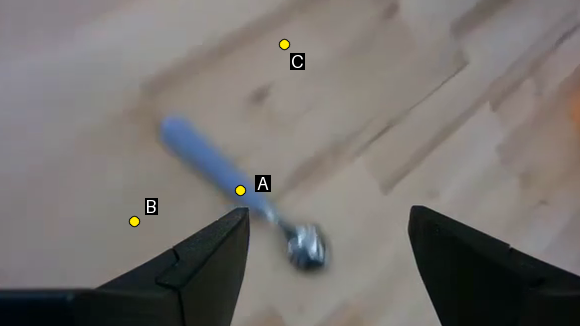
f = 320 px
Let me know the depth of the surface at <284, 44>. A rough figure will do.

Approximately 10 in

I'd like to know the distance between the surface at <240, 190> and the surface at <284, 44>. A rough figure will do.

Approximately 5 in

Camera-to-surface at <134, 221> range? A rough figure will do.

Approximately 8 in

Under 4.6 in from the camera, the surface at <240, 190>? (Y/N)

N

